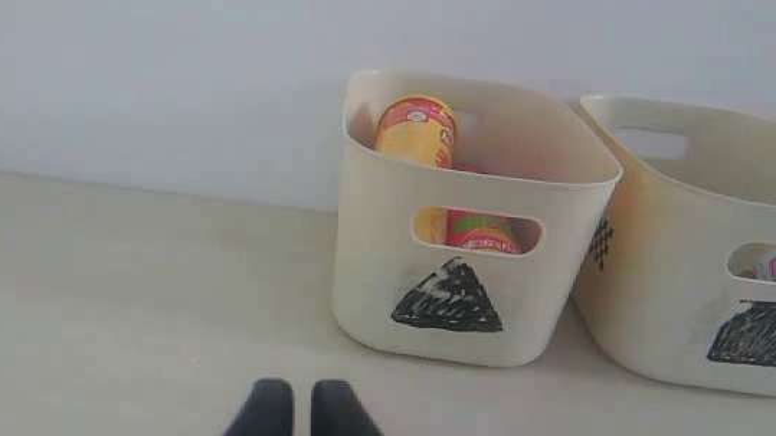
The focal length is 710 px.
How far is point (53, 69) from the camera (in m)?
0.627
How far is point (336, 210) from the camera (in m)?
0.685
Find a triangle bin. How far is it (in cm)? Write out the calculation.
Location: (364, 284)
Endpoints: (339, 204), (590, 238)
Size in pixels = √((590 − 339)² + (238 − 204)²) = 253 px
Physical size ≈ 15.3 cm
Distance = focal length × physical size / size in pixels = 710 × 15.3 / 253 = 42.9 cm
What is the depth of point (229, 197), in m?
0.684
